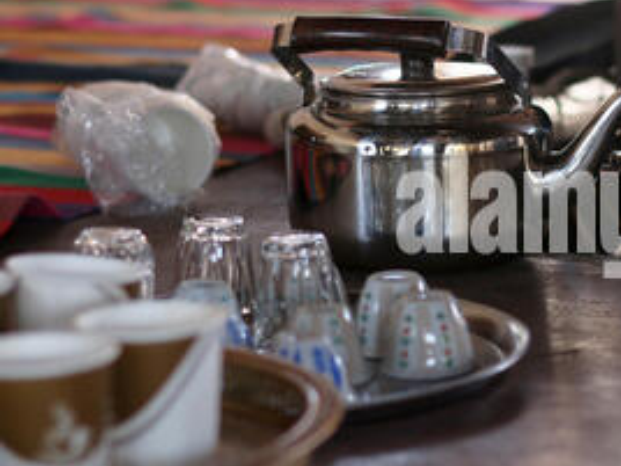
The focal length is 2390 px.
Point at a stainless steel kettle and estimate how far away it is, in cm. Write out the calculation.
Pixel: (420, 133)
Endpoints: (290, 124), (596, 161)
Size in pixels = √((596 - 290)² + (161 - 124)²) = 308 px
Physical size ≈ 23.1 cm
Depth = focal length · physical size / size in pixels = 2390 · 23.1 / 308 = 179.2 cm
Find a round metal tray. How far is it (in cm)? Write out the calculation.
Pixel: (436, 392)
Endpoints: (346, 420), (527, 328)
Size in pixels = √((527 - 346)² + (420 - 328)²) = 203 px
Physical size ≈ 13.0 cm
Depth = focal length · physical size / size in pixels = 2390 · 13.0 / 203 = 153.1 cm
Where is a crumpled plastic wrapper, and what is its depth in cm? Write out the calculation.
Pixel: (137, 144)
Endpoints: (59, 114), (212, 170)
Size in pixels = √((212 - 59)² + (170 - 114)²) = 163 px
Physical size ≈ 13.8 cm
Depth = focal length · physical size / size in pixels = 2390 · 13.8 / 163 = 202.3 cm
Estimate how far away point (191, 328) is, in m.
1.30
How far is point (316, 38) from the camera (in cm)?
180.8
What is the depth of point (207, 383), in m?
1.32
